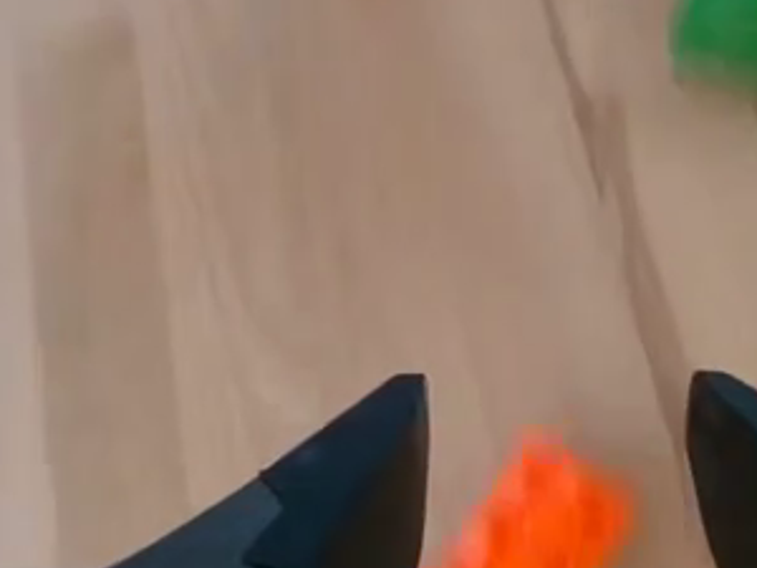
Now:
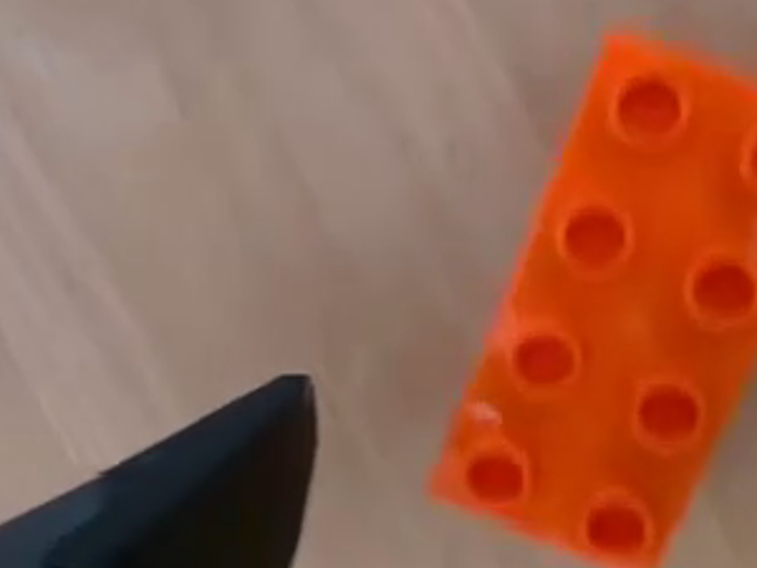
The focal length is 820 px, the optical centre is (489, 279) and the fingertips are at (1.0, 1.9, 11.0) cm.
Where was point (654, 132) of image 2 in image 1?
[538, 492]
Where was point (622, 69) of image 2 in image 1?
[527, 464]
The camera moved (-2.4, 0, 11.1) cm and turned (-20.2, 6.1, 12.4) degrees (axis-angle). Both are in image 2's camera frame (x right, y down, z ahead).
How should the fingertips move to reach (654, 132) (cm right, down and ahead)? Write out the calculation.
Match in image 1: (538, 492)
Lens distortion: small
Without the rotation = (538, 492) rotated by (20.2, -6.1, -12.4) degrees = (463, 194)
Shift in x = 463 - 654 = -191 px
Pixels from centre = 463 - 489 = -26 px
Depth = (focal length · move right - pixels from centre · move ahead) / shift = (820 · (-2.4) - (-26) · 11.1) / (-191) = (-1968 - (-288.6)) / (-191) = -1679.4 / (-191) = 8.8 cm
Right of the camera = (x - centre x) · depth / focal length = (654 - 489) · 8.8 / 820 = 1.8 cm
Down from the camera = (y - centre y) · depth / focal length = (132 - 279) · 8.8 / 820 = -1.6 cm
Offset = (right, down, depth) - fingertips = (1.8, -1.6, 8.8) - (1.0, 1.9, 11.0) = (0.8, -3.5, -2.2) cm
Is that point where the fingertips would close? no
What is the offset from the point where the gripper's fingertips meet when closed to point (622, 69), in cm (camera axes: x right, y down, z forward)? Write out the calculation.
Match in image 1: (527, 464)
Lens distortion: small
Without the rotation = (527, 464) rotated by (20.2, -6.1, -12.4) degrees = (447, 170)
Shift in x = 447 - 622 = -175 px
Pixels from centre = 447 - 489 = -42 px
Depth = (focal length · move right - pixels from centre · move ahead) / shift = (820 · (-2.4) - (-42) · 11.1) / (-175) = (-1968 - (-466.2)) / (-175) = -1501.8 / (-175) = 8.6 cm
Right of the camera = (x - centre x) · depth / focal length = (622 - 489) · 8.6 / 820 = 1.4 cm
Down from the camera = (y - centre y) · depth / focal length = (69 - 279) · 8.6 / 820 = -2.2 cm
Offset = (right, down, depth) - fingertips = (1.4, -2.2, 8.6) - (1.0, 1.9, 11.0) = (0.4, -4.1, -2.4) cm
Is that point where the fingertips would close? no
